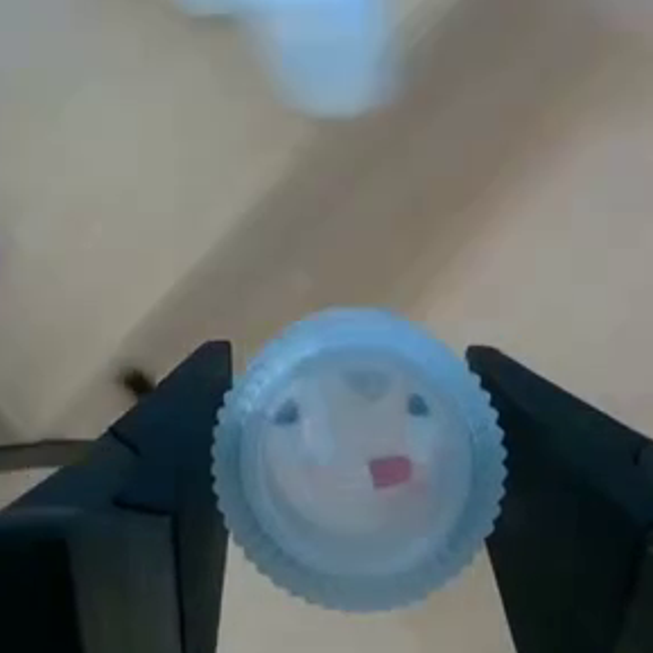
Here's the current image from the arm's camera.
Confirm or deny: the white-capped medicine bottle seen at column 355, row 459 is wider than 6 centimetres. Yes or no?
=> no
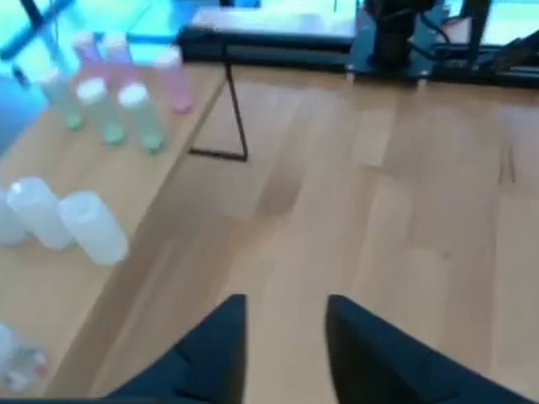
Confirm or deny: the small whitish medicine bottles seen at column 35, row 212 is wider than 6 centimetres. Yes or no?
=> no
